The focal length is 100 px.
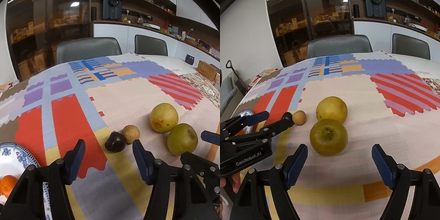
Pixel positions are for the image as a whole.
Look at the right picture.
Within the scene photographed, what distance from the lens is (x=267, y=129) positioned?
12.1cm

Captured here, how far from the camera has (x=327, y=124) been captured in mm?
124

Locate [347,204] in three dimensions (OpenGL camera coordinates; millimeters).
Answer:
(17, -113, -86)

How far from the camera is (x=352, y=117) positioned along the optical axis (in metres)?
0.183

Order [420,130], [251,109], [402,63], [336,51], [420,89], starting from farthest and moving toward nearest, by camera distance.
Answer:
1. [336,51]
2. [402,63]
3. [251,109]
4. [420,89]
5. [420,130]

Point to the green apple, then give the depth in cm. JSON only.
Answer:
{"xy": [329, 136], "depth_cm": 11.5}

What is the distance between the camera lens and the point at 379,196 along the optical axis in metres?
0.084

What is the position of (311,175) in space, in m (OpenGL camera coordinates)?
(-0.028, -0.089, -0.122)

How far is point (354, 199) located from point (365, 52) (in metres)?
0.627

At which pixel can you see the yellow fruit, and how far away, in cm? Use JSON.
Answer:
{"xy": [331, 109], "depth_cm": 14.7}

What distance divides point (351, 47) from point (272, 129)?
56.1cm

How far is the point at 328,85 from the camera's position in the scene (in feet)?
0.901

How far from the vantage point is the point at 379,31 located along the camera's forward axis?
726mm

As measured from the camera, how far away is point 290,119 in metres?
0.184

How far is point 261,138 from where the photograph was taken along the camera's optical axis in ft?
0.355

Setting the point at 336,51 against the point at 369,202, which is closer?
the point at 369,202

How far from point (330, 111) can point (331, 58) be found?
0.390 metres

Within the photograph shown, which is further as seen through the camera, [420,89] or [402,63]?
[402,63]

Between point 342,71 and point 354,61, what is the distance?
100mm
